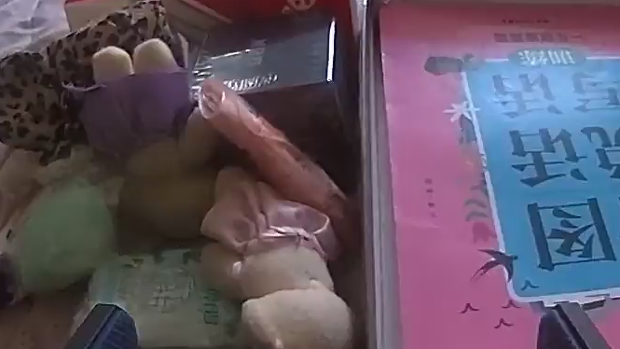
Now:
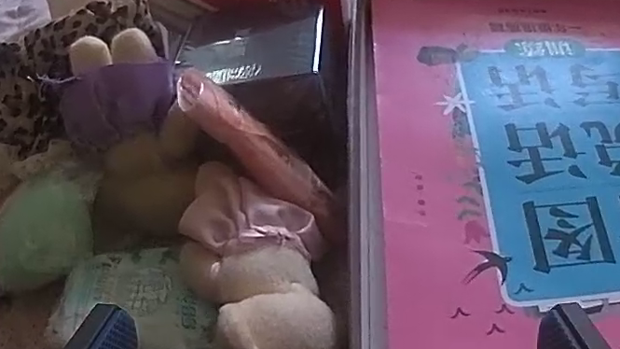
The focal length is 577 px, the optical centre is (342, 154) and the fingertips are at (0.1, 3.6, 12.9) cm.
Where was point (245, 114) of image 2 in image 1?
[263, 121]
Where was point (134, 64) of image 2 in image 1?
[156, 74]
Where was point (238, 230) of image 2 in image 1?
[258, 230]
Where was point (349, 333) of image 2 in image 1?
[365, 327]
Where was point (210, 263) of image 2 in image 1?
[231, 262]
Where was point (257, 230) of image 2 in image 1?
[277, 231]
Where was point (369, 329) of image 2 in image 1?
[383, 324]
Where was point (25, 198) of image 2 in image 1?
[48, 202]
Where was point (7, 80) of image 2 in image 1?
[30, 89]
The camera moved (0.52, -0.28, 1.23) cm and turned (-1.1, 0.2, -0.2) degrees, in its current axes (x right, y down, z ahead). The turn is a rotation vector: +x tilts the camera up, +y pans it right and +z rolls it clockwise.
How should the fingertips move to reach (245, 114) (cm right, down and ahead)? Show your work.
In image 1: (263, 121)
Lens distortion: too large to triangulate
Estimated depth ~ 23.1 cm
Right of the camera = (x - centre x) * depth / focal length = (245 - 342) * 23.1 / 577 = -3.9 cm
Down from the camera = (y - centre y) * depth / focal length = (114 - 154) * 23.1 / 577 = -1.6 cm
Offset = (right, down, depth) - fingertips = (-3.9, -1.6, 23.1) - (0.1, 3.6, 12.9) = (-4.0, -5.2, 10.2) cm
Between the fingers? no
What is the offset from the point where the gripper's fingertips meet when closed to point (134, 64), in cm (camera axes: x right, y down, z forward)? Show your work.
In image 1: (156, 74)
Lens distortion: too large to triangulate
Estimated depth ~ 23.0 cm
Right of the camera ~ -8.7 cm
Down from the camera ~ -3.8 cm
Offset = (right, down, depth) - fingertips = (-8.7, -3.8, 23.0) - (0.1, 3.6, 12.9) = (-8.8, -7.4, 10.1) cm
Between the fingers? no
